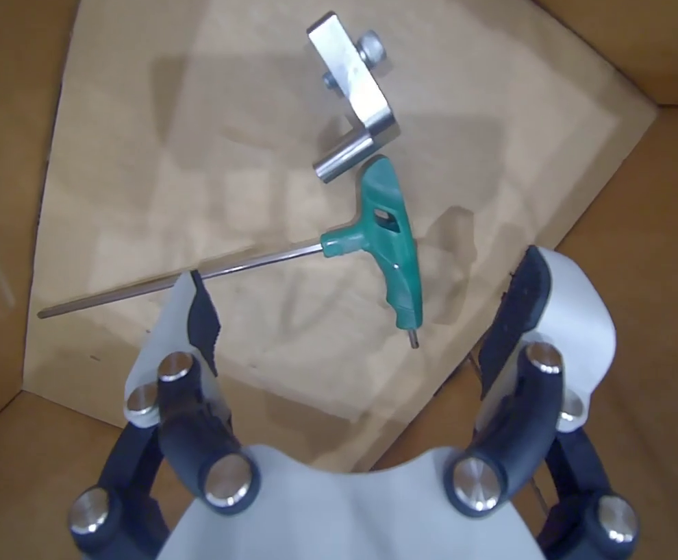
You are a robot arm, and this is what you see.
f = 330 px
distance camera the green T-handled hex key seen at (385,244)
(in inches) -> 5.1 in.
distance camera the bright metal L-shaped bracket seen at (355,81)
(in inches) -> 3.8 in.
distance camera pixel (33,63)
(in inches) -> 4.1 in.
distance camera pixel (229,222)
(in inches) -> 5.6 in.
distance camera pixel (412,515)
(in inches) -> 2.2 in.
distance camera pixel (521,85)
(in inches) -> 4.4 in.
